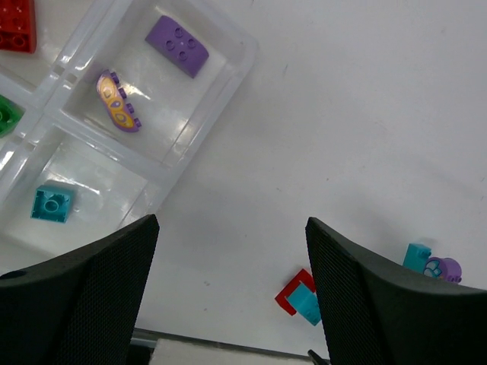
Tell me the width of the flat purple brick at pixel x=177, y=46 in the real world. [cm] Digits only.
3.4
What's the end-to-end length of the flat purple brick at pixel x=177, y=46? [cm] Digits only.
6.1
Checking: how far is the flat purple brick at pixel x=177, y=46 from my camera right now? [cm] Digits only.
30.6
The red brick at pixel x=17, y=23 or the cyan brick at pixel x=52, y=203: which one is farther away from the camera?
cyan brick
